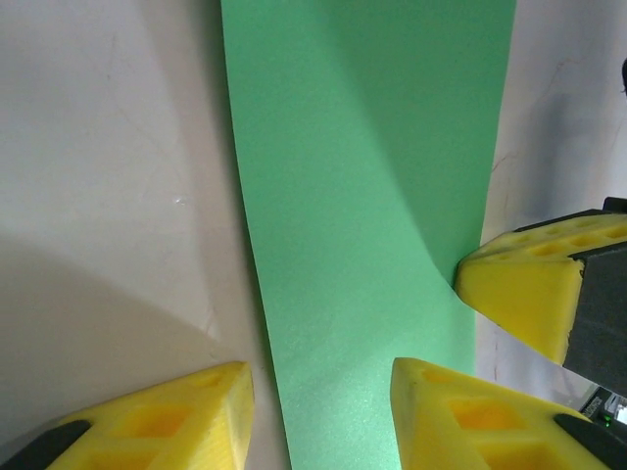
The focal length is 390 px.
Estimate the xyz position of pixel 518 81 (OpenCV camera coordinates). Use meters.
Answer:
(0.077, -0.058, 0.144)

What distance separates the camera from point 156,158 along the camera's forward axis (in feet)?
0.227

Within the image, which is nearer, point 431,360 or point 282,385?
point 282,385

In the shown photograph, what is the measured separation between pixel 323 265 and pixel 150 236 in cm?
4.5

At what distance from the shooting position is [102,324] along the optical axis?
70 mm

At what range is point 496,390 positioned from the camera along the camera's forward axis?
0.240 ft

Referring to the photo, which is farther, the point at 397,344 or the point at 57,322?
the point at 397,344

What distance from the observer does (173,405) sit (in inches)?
2.80

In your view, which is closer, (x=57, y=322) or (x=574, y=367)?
(x=57, y=322)

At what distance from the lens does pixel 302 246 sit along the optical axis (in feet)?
0.311

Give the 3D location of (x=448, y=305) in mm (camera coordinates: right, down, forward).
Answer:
(52, 28, 148)

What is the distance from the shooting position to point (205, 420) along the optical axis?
65 mm

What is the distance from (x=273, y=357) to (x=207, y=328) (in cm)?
2.1

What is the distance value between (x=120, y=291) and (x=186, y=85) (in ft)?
0.129

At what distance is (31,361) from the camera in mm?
64

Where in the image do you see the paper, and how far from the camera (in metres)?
(362, 196), 0.104 metres

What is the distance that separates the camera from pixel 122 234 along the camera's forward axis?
0.224 feet
